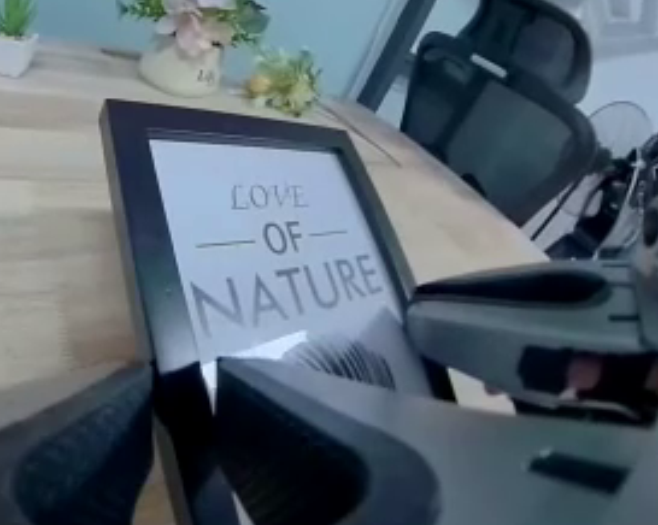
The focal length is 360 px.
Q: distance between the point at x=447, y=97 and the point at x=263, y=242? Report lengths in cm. 86.4 cm
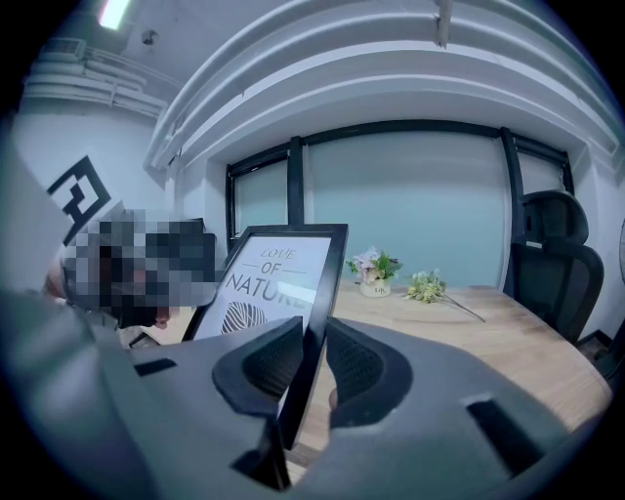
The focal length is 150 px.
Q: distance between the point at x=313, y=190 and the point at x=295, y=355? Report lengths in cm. 118.4 cm
